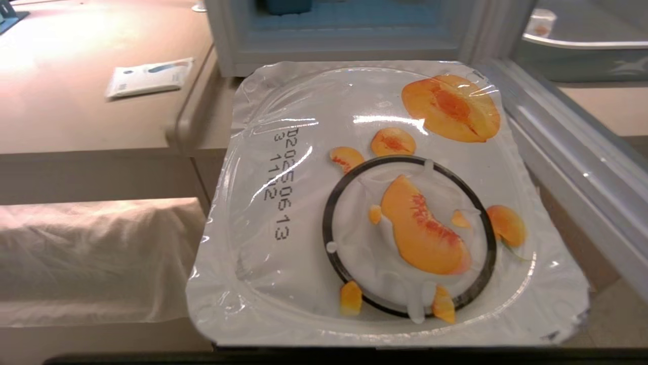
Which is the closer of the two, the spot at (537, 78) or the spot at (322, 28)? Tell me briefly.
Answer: The spot at (537, 78) is nearer the lens.
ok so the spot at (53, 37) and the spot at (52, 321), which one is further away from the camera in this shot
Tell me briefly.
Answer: The spot at (52, 321) is further away.
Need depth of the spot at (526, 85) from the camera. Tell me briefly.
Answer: Close to 356 millimeters.
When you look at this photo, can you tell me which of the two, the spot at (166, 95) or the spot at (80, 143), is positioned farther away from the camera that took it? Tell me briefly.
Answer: That would be the spot at (166, 95).
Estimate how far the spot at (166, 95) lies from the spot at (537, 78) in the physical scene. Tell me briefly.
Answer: Looks like 481 millimeters.
